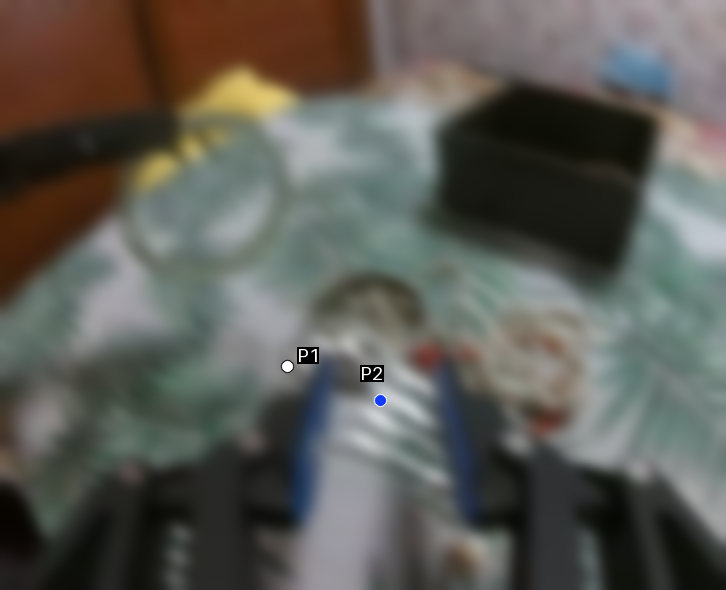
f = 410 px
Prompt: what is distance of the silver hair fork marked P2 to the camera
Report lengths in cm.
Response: approximately 17.3 centimeters

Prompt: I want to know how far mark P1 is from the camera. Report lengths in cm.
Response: approximately 19.1 centimeters

